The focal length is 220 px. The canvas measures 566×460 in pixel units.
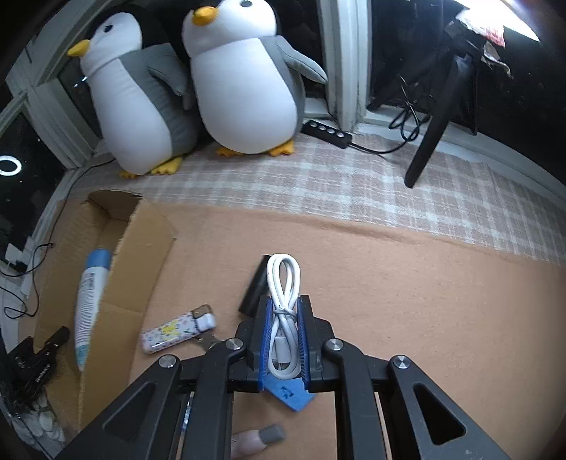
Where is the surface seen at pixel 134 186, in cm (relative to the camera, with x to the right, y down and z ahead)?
(-24.4, -9.9, 28.8)

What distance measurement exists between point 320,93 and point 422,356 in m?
0.348

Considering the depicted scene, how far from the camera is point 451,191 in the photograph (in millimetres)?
198

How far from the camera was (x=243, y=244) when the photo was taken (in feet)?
0.668

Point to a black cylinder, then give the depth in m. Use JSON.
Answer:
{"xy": [256, 287], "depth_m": 0.169}

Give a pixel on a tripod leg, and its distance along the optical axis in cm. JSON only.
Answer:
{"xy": [435, 127], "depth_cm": 15.1}

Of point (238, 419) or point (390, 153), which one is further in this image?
point (390, 153)

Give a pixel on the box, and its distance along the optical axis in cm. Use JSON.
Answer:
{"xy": [142, 265], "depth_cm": 17.3}

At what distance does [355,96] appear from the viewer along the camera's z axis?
0.710 feet

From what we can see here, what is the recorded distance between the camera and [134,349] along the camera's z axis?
16.7 cm

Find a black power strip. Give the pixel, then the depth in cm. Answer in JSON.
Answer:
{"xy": [327, 133], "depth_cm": 24.9}

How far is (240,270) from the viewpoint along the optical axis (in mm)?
193

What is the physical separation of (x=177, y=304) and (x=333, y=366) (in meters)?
0.168

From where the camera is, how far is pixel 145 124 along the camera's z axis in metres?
0.210

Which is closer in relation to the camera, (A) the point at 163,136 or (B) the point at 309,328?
(B) the point at 309,328

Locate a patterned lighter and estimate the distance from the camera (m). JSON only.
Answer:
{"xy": [177, 329], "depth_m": 0.164}

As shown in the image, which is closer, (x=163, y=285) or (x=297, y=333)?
(x=297, y=333)

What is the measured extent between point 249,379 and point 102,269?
0.725ft

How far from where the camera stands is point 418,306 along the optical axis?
0.153 m

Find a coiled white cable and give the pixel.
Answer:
[283,280]

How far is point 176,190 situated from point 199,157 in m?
0.062

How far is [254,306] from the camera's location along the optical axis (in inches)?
6.42

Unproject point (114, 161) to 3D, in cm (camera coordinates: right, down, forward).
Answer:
(-38.4, -19.4, 35.9)
